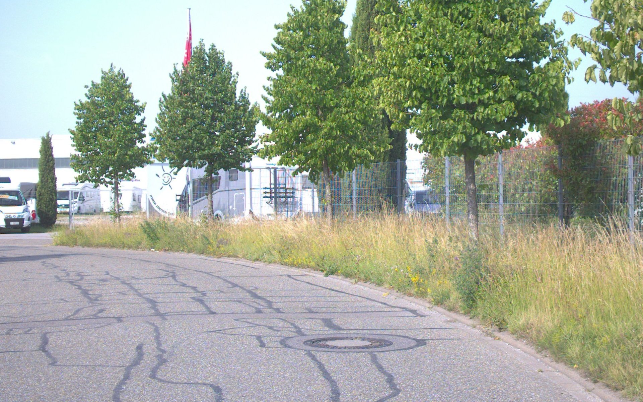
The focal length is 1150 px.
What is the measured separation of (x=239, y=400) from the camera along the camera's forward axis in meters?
8.28

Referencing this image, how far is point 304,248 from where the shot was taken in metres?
23.3

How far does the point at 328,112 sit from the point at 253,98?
7721mm

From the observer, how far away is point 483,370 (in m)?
9.50

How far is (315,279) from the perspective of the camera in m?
19.4

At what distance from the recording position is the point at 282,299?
618 inches

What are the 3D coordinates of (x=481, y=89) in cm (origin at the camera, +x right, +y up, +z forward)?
(215, 141, 1518)

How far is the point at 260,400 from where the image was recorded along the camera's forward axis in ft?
26.9

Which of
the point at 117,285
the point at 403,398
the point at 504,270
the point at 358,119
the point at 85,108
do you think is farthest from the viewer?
the point at 85,108

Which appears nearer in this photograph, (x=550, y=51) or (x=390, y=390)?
(x=390, y=390)

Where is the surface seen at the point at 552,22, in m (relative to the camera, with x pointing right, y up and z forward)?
(3.08, 2.29, 15.15)

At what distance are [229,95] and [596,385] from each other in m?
22.7

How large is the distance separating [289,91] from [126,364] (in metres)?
14.2

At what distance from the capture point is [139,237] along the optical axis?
112 ft

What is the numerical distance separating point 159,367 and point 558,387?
331cm

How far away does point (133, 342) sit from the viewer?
37.1 feet

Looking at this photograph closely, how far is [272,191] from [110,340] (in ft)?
96.5

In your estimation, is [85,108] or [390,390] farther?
[85,108]

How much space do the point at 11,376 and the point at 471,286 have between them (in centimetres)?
557

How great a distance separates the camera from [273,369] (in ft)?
31.1

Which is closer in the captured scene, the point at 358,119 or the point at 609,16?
the point at 609,16

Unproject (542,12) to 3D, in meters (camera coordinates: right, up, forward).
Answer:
(3.15, 2.59, 16.21)

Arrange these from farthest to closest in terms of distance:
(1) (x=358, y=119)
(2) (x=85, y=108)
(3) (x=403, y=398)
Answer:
(2) (x=85, y=108) > (1) (x=358, y=119) > (3) (x=403, y=398)
